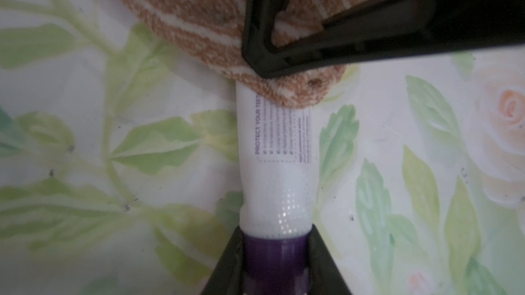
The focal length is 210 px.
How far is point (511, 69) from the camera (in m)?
0.16
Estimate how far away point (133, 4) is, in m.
0.09
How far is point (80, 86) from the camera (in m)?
0.09
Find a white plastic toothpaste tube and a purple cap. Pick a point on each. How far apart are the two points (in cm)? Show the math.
White plastic toothpaste tube: at (278, 151), depth ≈ 9.1 cm
Purple cap: at (276, 281), depth ≈ 7.5 cm
Offset in the image plane ≈ 4.2 cm
Depth offset = 9.1 - 7.5 = 1.6 cm
Total distance = sqrt(offset in the image plane^2 + depth offset^2) = sqrt(4.2^2 + 1.6^2) = 4.5 cm
